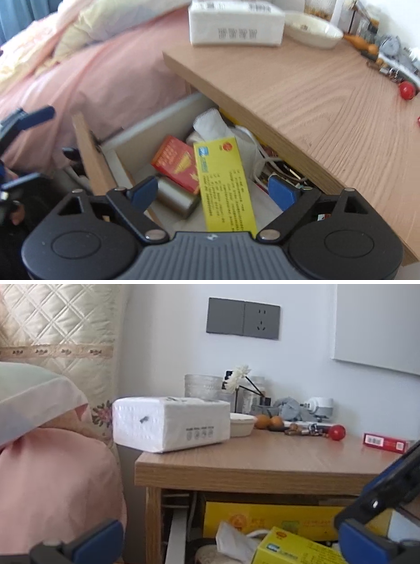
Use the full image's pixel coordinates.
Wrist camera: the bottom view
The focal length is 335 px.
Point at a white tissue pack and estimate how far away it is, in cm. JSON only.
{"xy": [172, 422], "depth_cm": 35.7}
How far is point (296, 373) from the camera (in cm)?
78.2
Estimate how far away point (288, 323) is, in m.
0.76
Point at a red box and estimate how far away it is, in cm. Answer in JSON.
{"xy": [386, 441], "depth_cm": 51.5}
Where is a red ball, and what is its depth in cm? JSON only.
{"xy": [338, 431], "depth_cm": 57.7}
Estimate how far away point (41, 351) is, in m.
0.55
